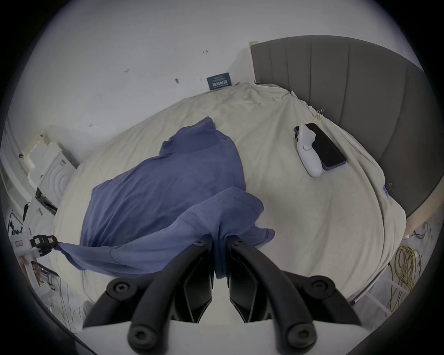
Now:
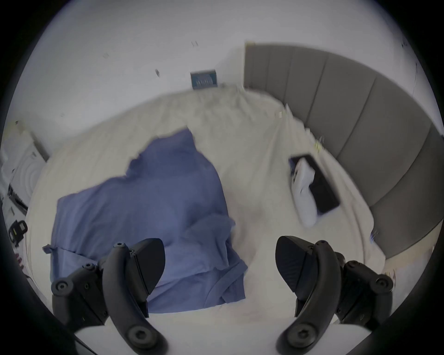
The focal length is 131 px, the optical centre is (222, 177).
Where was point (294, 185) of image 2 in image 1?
[298, 144]
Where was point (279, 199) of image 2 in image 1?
[286, 157]
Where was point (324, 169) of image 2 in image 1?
[327, 133]
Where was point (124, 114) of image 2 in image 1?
[151, 118]
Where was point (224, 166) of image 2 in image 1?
[239, 138]
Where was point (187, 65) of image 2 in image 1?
[202, 70]
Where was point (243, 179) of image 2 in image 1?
[255, 145]
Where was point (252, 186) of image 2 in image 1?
[262, 149]
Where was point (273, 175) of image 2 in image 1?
[281, 141]
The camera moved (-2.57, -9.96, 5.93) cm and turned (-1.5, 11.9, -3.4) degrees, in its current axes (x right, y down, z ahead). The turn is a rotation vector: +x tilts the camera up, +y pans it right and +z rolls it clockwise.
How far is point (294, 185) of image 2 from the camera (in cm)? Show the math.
Same point in image 1: (298, 144)
Lens distortion: too large to triangulate
Estimated depth ≈ 24.8 cm
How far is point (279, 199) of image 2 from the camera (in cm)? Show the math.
Same point in image 1: (286, 157)
Lens distortion: too large to triangulate
Estimated depth ≈ 27.0 cm
